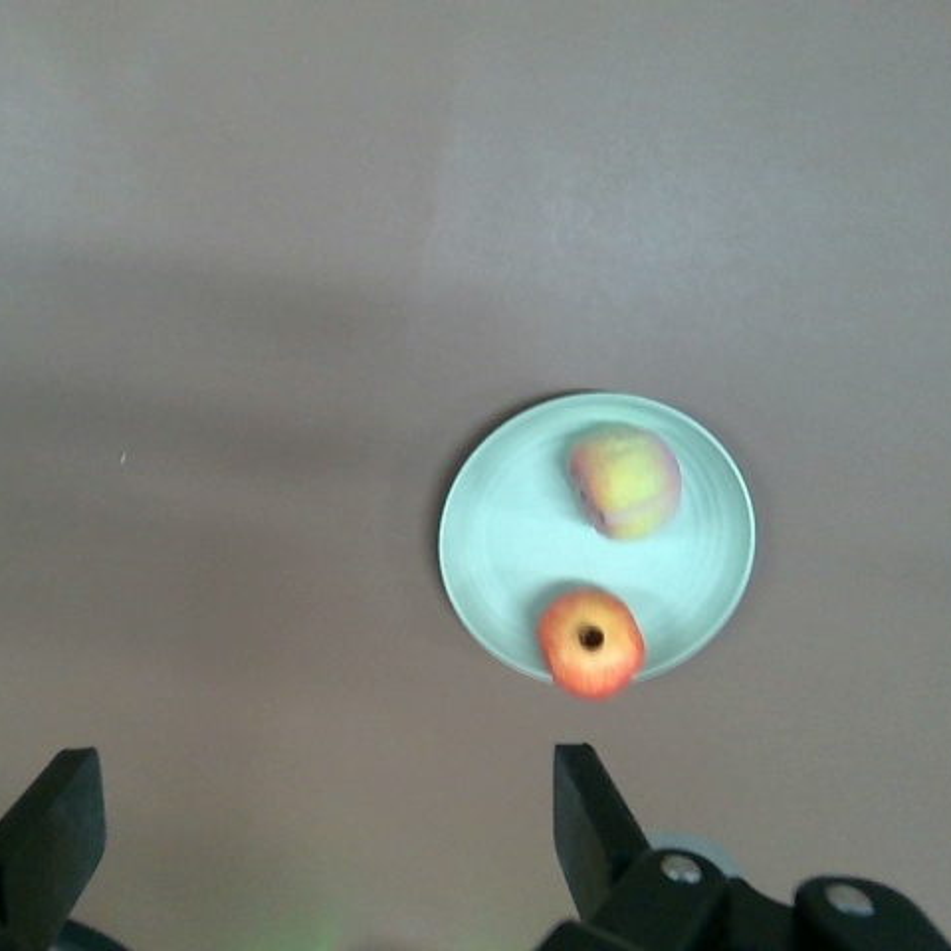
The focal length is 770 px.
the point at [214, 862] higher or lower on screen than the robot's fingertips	lower
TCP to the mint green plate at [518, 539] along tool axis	41.5cm
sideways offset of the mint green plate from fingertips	right by 12.0cm
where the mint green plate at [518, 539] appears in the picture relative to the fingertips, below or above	above
